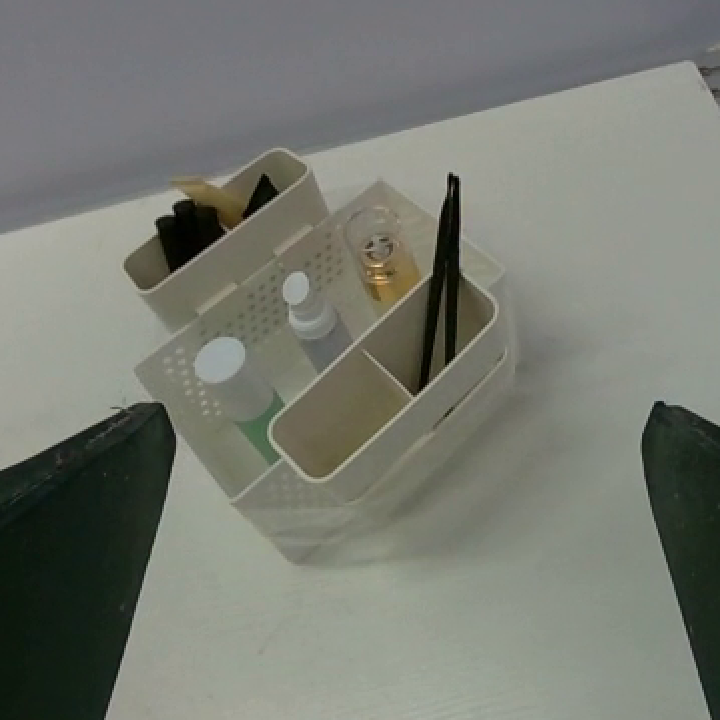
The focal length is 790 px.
Query: Say the white-capped bottle at x=225, y=376 is blown rightward. Does it drift toward the edge or the middle of the image?
Result: the middle
Query: Turned upside down, would this picture show the small grey bottle at x=305, y=315 on the gripper's left?
Result: no
Query: Which of the gripper's sides, right or left, faces away from the small grey bottle at x=305, y=315 from the wrist camera's view?
Result: right
